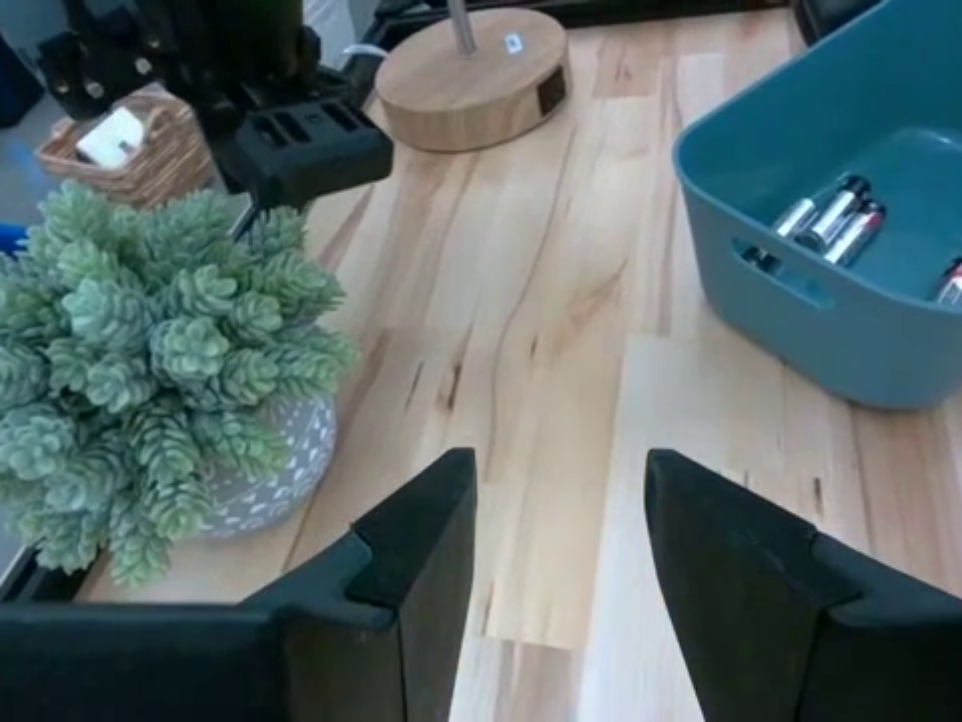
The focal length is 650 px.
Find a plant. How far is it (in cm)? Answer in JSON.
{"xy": [119, 343], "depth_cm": 19.3}
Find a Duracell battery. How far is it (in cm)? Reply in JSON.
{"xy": [822, 231], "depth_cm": 31.3}
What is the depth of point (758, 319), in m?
0.277
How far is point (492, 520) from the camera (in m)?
0.268
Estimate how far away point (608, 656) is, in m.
0.227
